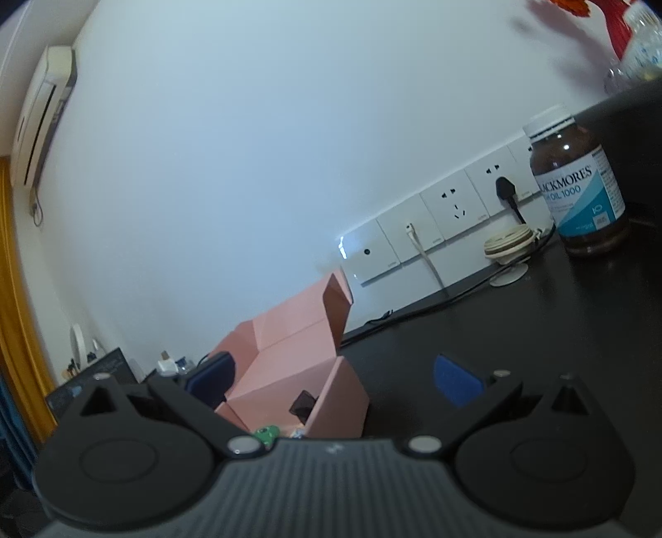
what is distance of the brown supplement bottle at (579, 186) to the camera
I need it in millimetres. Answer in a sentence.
The range from the camera to the brown supplement bottle at (579, 186) is 220 mm.
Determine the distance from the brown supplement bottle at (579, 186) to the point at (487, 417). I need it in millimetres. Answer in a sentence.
The straight-line distance between the brown supplement bottle at (579, 186) and the point at (487, 417) is 288 mm.
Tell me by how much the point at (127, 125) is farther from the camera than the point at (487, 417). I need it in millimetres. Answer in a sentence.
In this image, the point at (127, 125) is behind the point at (487, 417) by roughly 585 mm.
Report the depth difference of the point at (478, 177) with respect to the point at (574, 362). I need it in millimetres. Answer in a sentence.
Relative to the camera, the point at (478, 177) is deeper than the point at (574, 362) by 261 mm.
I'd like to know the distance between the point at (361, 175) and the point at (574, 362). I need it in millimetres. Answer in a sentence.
Measured in 3D, the distance from the point at (361, 175) to the point at (574, 362) is 425 mm.
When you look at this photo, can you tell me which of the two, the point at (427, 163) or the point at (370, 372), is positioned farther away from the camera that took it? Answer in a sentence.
Between the point at (427, 163) and the point at (370, 372), the greater distance from the camera belongs to the point at (427, 163).
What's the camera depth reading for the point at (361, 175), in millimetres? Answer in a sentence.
By my estimate, the point at (361, 175) is 491 mm from the camera.
